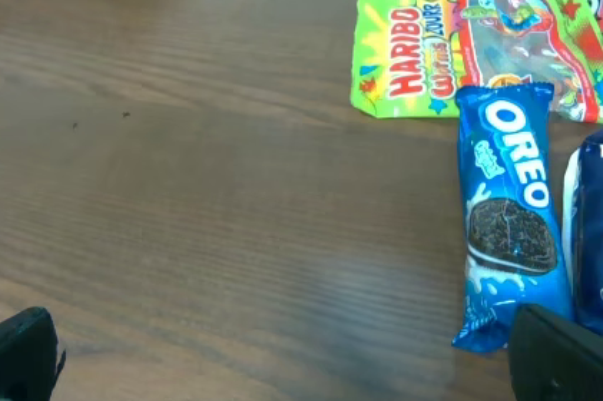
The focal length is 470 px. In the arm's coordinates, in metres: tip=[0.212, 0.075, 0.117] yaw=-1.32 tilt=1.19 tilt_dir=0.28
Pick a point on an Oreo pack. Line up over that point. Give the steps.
Oreo pack: at (513, 209)
Where the gripper would land: below the image
Gap right in the image ≈ 0.103 m
Gap up in the image ≈ 0.096 m
Image right, in the arm's axes = (cos(yaw), sin(yaw)) = (cos(-1.32), sin(-1.32)) = (0.248, -0.969)
Image up, in the arm's axes = (-sin(yaw), cos(yaw)) = (0.969, 0.248)
Move = gap right · image right + gap up · image up = 0.103 · (0.248, -0.969) + 0.096 · (0.969, 0.248) = (0.119, -0.076) m
Target = tip + move = (0.212, 0.075) + (0.119, -0.076) = (0.331, -0.001) m
Length of the move = √(0.119² + (-0.076)²) = 0.141 m
Already lined up (within 0.02 m)? 0.141 ≥ 0.02, so no
